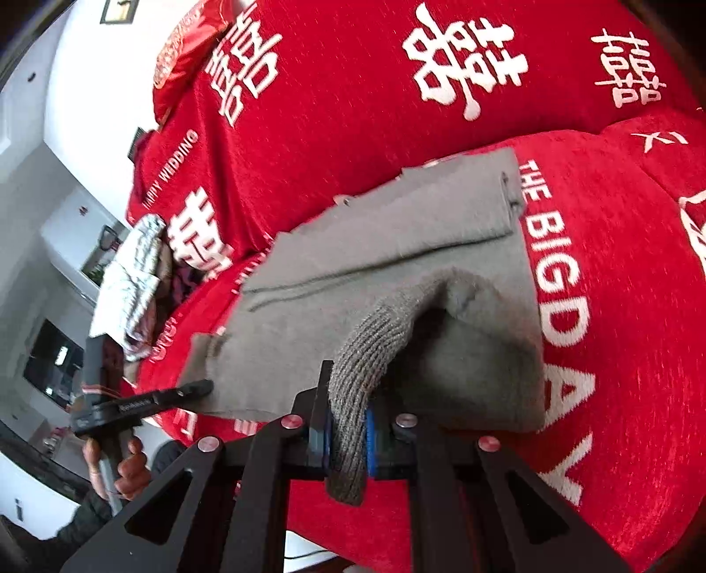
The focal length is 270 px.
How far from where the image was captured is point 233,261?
758 mm

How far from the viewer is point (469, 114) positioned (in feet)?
1.005

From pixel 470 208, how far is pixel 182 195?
0.862 m

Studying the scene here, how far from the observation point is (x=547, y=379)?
111 millimetres

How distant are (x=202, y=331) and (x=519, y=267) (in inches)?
23.71

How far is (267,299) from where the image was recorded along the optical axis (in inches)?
13.72

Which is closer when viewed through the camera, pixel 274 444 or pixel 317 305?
pixel 274 444

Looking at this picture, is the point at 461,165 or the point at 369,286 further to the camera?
the point at 461,165

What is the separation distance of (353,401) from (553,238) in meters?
0.185

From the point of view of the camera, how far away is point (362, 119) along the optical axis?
371 mm

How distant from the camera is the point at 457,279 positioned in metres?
0.139

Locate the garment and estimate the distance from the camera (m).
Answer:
(397, 265), 0.236 m

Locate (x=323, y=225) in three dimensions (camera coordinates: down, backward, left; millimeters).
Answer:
(-132, -461, 40)

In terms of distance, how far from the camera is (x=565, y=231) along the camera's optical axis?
0.497 feet

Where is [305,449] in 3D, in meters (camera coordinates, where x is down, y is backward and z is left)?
(0.044, -0.072, 0.012)

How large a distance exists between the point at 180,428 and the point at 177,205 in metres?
0.727

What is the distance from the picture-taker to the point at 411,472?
6.2 cm

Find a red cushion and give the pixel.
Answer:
(185, 57)

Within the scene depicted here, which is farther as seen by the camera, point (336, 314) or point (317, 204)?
point (317, 204)
